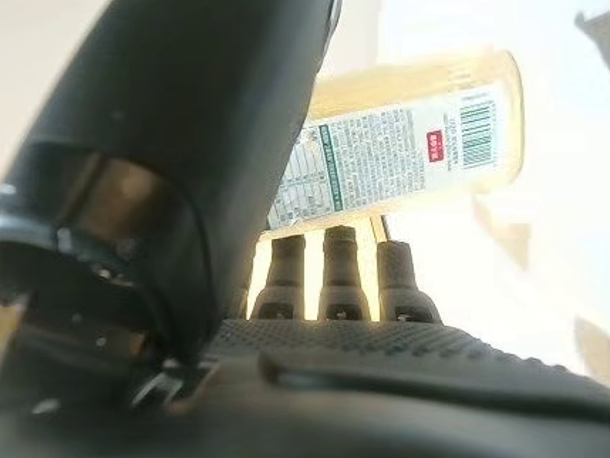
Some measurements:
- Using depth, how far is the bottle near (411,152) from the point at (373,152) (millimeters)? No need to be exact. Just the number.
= 17
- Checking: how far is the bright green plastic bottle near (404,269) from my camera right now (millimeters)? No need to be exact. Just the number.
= No bright green plastic bottle visible
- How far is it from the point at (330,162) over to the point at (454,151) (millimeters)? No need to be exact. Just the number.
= 53
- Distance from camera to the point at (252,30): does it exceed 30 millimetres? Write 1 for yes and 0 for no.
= 1
